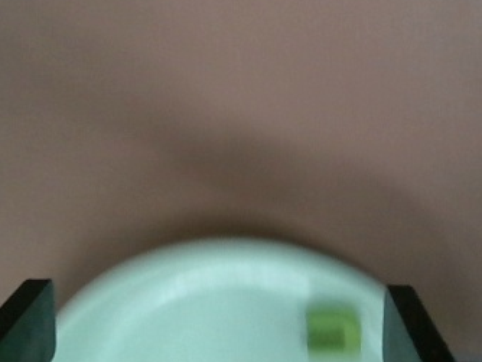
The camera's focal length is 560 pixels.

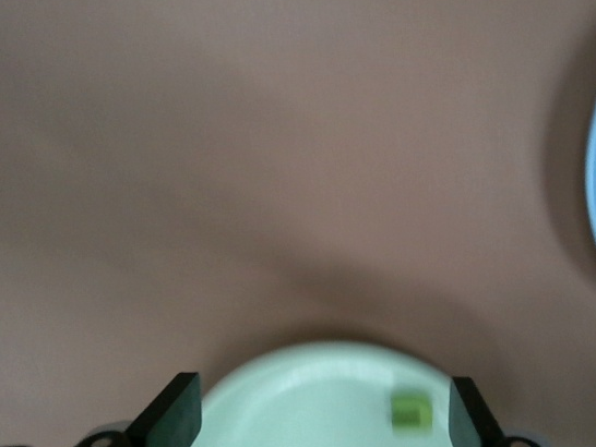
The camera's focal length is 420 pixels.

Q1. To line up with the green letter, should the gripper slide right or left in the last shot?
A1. right

